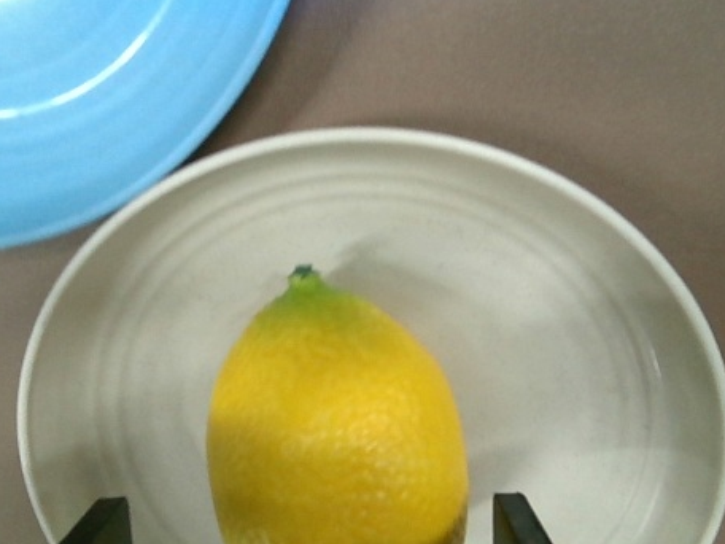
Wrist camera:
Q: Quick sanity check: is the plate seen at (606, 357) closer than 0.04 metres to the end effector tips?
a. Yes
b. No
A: b.
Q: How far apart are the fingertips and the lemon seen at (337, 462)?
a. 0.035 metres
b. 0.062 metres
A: a.
